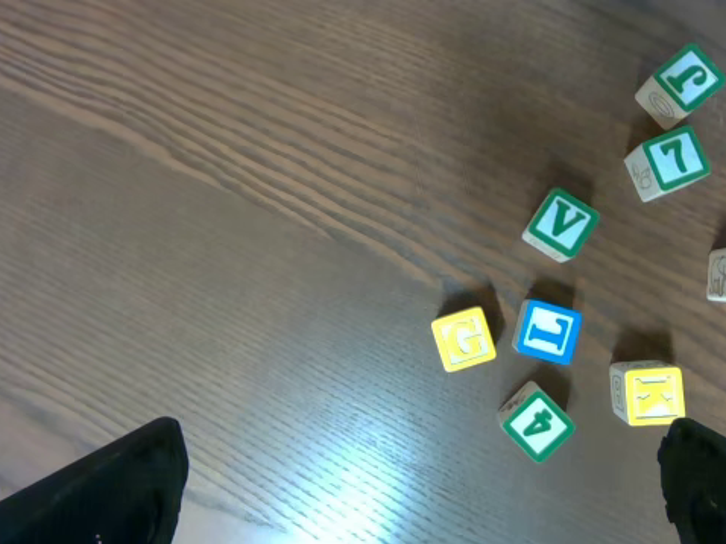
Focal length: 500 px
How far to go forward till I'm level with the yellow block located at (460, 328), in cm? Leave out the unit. 16.4
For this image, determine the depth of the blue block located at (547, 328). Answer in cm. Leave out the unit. 27.1
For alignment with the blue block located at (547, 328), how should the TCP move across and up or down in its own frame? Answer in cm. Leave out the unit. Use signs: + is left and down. -7.2, 7.4
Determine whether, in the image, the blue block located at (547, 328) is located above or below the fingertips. above
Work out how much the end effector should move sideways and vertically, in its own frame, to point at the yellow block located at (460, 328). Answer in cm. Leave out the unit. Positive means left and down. -2.4, 7.7
